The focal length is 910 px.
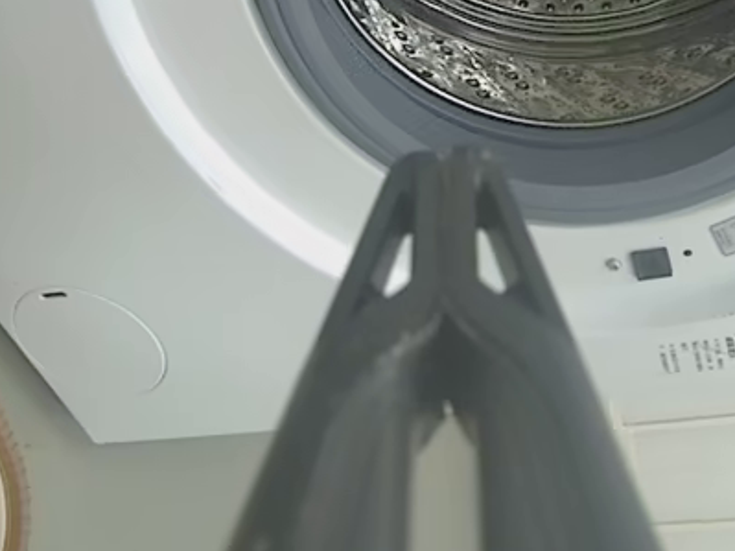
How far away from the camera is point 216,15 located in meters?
0.489

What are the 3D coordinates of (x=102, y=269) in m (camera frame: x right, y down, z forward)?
(-0.173, -0.006, 0.626)

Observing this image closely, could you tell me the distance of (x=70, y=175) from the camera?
57.4 cm

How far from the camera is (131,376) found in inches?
27.52

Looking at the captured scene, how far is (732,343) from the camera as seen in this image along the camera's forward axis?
0.546 meters

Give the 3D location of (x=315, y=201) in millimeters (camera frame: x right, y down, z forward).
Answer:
(-31, -46, 563)

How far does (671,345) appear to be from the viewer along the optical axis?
0.559m

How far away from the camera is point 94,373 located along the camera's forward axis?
0.707m

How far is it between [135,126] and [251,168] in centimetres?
7.1

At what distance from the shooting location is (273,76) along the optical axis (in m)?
0.508

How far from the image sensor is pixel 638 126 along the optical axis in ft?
1.713

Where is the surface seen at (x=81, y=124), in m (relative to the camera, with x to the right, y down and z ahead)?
(-0.167, -0.090, 0.544)

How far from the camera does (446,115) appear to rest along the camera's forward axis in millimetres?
547
